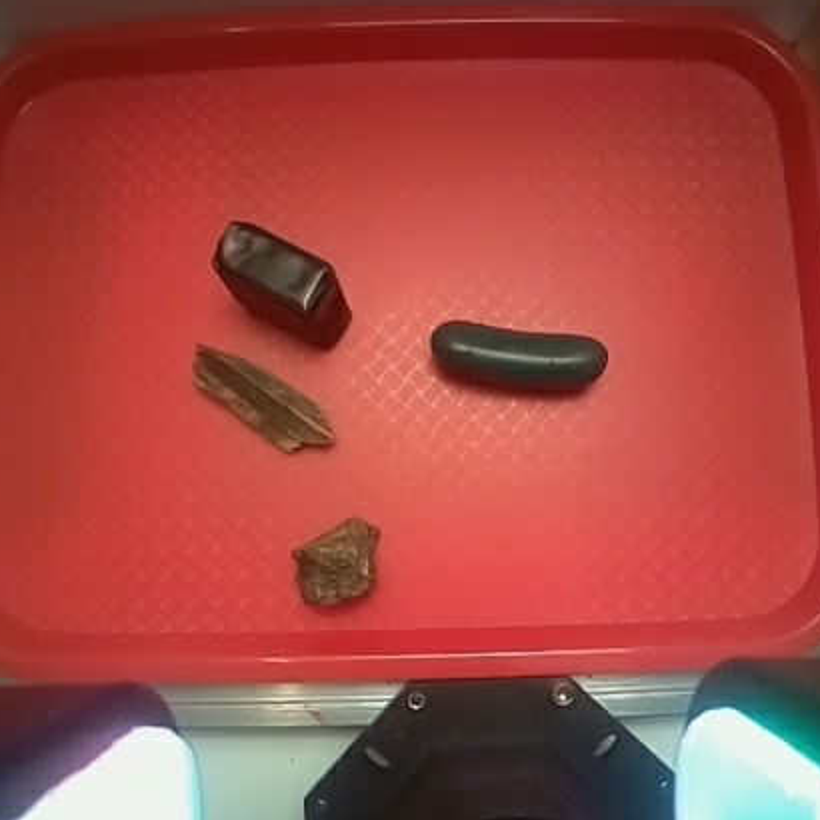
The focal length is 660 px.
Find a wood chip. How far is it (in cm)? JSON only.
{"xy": [263, 397], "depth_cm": 28.6}
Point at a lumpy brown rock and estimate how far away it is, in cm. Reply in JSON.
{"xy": [339, 563], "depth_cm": 26.9}
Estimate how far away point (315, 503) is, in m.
0.29
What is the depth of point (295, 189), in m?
0.30
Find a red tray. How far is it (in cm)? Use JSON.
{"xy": [647, 231], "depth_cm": 29.9}
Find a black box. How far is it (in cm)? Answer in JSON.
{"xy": [283, 283], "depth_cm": 25.9}
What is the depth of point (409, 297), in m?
0.30
